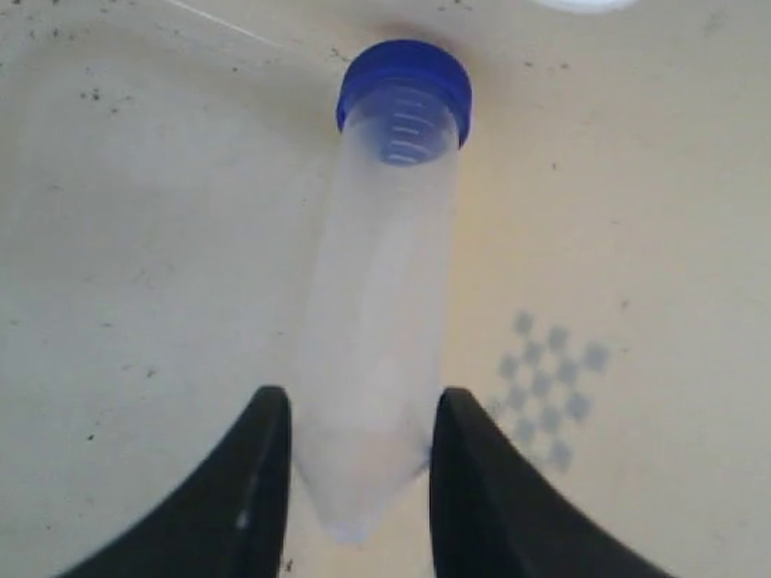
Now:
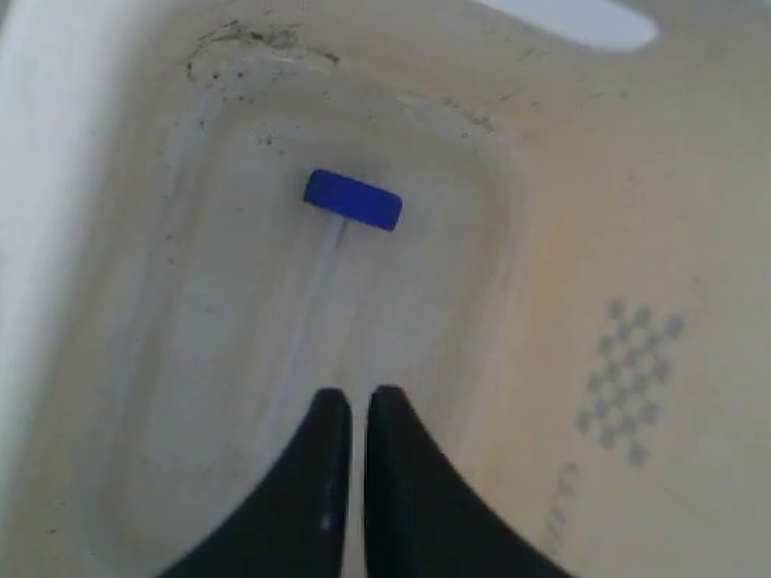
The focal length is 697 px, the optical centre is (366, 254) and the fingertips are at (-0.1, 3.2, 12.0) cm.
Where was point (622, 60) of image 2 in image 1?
[585, 21]
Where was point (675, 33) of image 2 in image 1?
out of view
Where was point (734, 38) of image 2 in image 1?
[744, 7]
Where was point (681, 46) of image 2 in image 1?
[670, 9]
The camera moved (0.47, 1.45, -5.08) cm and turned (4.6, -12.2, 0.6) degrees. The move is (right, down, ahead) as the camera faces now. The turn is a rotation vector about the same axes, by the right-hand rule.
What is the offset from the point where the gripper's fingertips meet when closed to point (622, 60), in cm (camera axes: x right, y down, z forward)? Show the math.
Match in image 1: (585, 21)
Lens distortion: small
Without the rotation = (585, 21) rotated by (-4.6, 12.2, -0.6) degrees = (752, 60)
Disparity in x = 752 - 622 = 130 px
Pixels from centre = 752 - 366 = 386 px
Depth = (focal length * move right - pixels from centre * move ahead) / disparity = (697 * 0.47 - 386 * (-5.08)) / 130 = (327.59 - (-1960.88)) / 130 = 2288.47 / 130 = 17.6 cm
Right of the camera = (x - centre x) * depth / focal length = (622 - 366) * 17.6 / 697 = 6.5 cm
Down from the camera = (y - centre y) * depth / focal length = (60 - 254) * 17.6 / 697 = -4.9 cm
From the fingertips = (right, down, depth) - fingertips = (6.5, -4.9, 17.6) - (-0.1, 3.2, 12.0) = (6.6, -8.1, 5.6) cm
Would the fingertips close on that exact spot? no
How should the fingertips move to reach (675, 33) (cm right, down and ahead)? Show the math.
Match in image 1: out of view, so can't triangulate
Depth by eye: about 15.7 cm
Right of the camera = (x - centre x) * depth / focal length = (675 - 366) * 15.7 / 697 = 7.0 cm
Down from the camera = (y - centre y) * depth / focal length = (33 - 254) * 15.7 / 697 = -5.0 cm
From the fingertips = (right, down, depth) - fingertips = (7.0, -5.0, 15.7) - (-0.1, 3.2, 12.0) = (7.1, -8.2, 3.7) cm
Would the fingertips close on that exact spot? no
